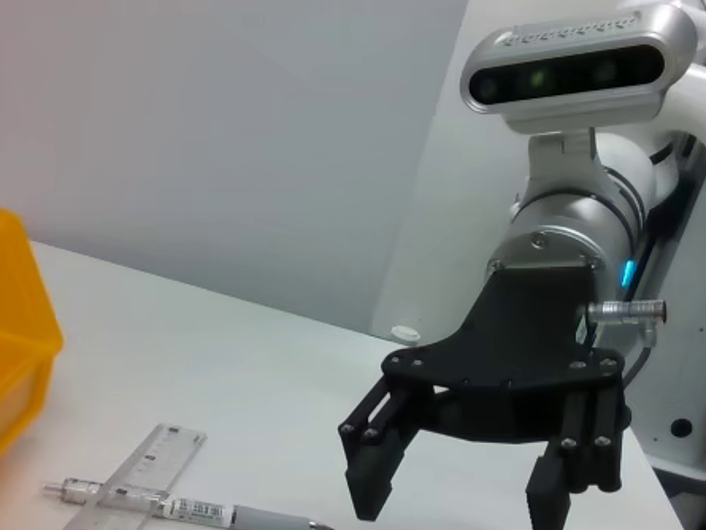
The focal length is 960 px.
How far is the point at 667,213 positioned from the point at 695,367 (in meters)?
0.35

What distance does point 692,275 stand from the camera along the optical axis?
6.734 ft

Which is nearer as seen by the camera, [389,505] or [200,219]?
[389,505]

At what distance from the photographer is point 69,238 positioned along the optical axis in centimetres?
84.0

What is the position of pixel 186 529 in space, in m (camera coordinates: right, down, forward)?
(-0.082, 0.131, 0.470)

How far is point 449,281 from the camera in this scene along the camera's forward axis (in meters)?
2.54

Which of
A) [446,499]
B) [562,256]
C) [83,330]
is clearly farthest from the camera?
[83,330]

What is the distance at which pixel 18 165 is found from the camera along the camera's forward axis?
815 millimetres

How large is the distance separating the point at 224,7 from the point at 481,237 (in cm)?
176.2

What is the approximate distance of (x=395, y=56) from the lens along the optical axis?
0.84 metres

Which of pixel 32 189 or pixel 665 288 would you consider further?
pixel 665 288

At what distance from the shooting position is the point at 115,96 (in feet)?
2.66

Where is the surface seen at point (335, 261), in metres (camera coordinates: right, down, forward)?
(-0.016, -0.004, 0.888)

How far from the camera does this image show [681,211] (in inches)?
79.42

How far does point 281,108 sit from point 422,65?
127 millimetres

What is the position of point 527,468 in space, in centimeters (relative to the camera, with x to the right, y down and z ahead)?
(11.6, 13.7, 65.2)

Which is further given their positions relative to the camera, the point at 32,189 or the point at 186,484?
the point at 32,189

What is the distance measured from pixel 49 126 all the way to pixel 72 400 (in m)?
0.33

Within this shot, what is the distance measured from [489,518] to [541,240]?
20.4 centimetres

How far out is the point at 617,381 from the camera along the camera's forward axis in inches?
13.71

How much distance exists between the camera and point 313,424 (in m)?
0.62

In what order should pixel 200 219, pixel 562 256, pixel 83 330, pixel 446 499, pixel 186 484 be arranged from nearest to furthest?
pixel 562 256 → pixel 186 484 → pixel 446 499 → pixel 83 330 → pixel 200 219

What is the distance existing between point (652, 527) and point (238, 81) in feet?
1.56
